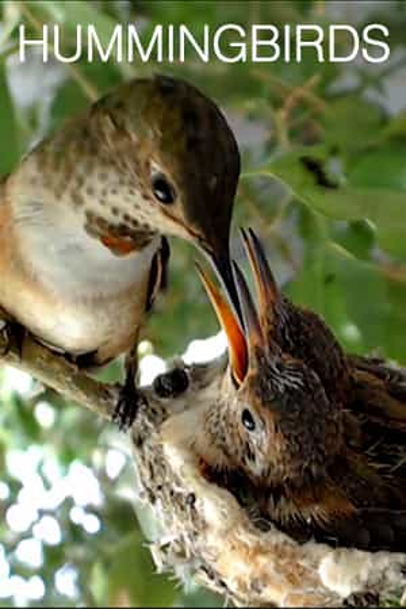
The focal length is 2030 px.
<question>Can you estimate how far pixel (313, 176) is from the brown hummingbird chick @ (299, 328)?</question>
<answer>A straight line from the brown hummingbird chick @ (299, 328) to pixel (313, 176) would be 0.018 m long.</answer>
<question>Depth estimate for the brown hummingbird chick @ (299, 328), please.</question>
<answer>The brown hummingbird chick @ (299, 328) sits 0.204 m from the camera.</answer>
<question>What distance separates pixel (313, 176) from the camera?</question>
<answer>Pixel (313, 176) sits 0.193 m from the camera.</answer>
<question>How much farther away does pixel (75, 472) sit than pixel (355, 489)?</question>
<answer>The depth of pixel (75, 472) exceeds that of pixel (355, 489) by 0.059 m.</answer>
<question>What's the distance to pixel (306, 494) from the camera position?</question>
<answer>In this image, the depth of pixel (306, 494) is roughly 0.203 m.</answer>
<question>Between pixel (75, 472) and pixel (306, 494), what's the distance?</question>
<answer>The actual distance between pixel (75, 472) and pixel (306, 494) is close to 0.069 m.</answer>
